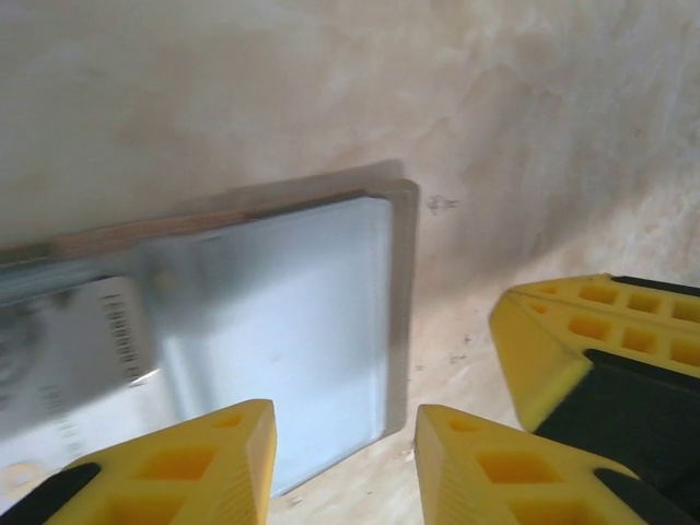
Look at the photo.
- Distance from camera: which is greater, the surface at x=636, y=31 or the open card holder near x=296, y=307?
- The surface at x=636, y=31
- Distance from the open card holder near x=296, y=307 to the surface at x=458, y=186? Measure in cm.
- Approximately 8.0 centimeters
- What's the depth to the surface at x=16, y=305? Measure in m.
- Approximately 0.086 meters
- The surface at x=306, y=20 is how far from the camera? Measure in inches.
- Approximately 4.3 inches
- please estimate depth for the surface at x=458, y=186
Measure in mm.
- Approximately 162 millimeters
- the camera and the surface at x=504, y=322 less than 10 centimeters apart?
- No
